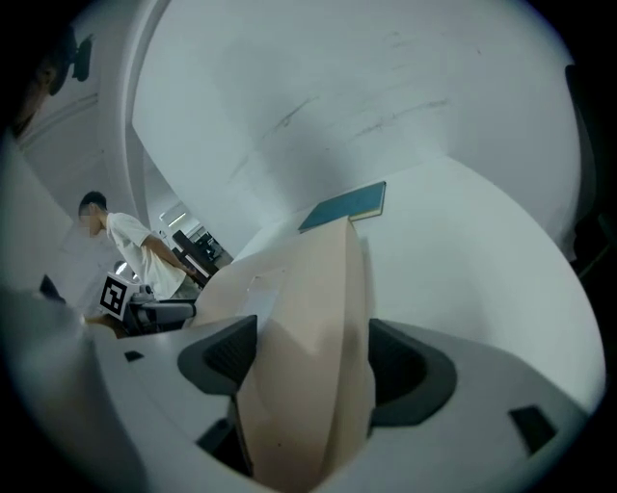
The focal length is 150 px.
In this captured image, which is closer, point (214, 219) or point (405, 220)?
point (405, 220)

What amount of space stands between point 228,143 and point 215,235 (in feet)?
2.459

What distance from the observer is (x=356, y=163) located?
387mm

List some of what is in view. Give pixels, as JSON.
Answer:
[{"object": "board", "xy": [309, 317]}]

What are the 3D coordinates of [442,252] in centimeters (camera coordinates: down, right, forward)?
(0.7, 15.4, 13.5)

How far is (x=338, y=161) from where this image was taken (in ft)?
1.315

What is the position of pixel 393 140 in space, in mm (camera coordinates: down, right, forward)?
(-287, 224, 305)

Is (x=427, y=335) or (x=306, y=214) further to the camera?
(x=306, y=214)

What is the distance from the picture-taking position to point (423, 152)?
11.50 inches

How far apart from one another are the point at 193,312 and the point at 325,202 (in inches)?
16.98

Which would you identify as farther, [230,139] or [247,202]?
[247,202]

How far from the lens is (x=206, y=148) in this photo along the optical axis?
1.644 ft

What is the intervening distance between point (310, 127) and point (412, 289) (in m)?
0.466

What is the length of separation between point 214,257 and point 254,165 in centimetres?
584.7

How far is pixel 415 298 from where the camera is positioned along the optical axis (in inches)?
4.80

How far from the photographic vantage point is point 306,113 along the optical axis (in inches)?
12.94

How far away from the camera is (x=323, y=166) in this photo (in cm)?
42.7

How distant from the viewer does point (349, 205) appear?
1.089 feet
